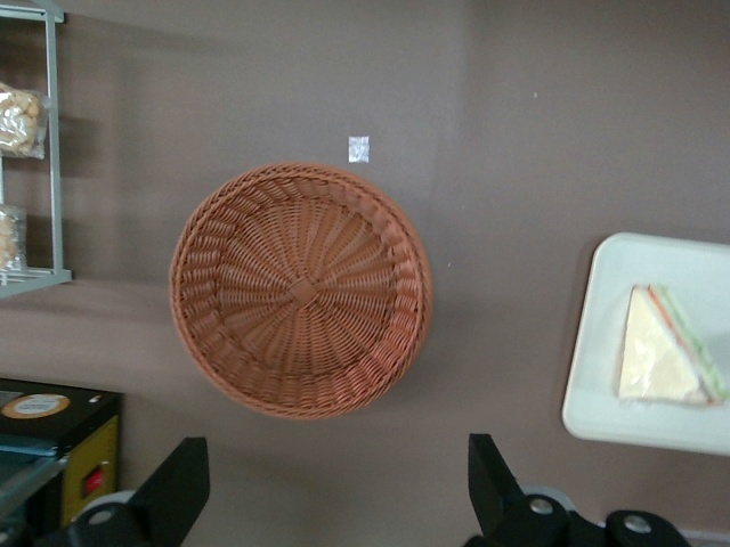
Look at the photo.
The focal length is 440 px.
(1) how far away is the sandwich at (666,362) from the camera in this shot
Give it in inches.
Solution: 22.0
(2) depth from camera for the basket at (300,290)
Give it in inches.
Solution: 21.3
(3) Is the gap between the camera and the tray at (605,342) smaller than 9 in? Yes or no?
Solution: no
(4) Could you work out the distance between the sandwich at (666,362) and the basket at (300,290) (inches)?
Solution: 18.6
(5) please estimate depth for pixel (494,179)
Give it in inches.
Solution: 21.0
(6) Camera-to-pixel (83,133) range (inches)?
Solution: 20.8
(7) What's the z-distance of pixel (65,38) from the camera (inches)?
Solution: 20.1
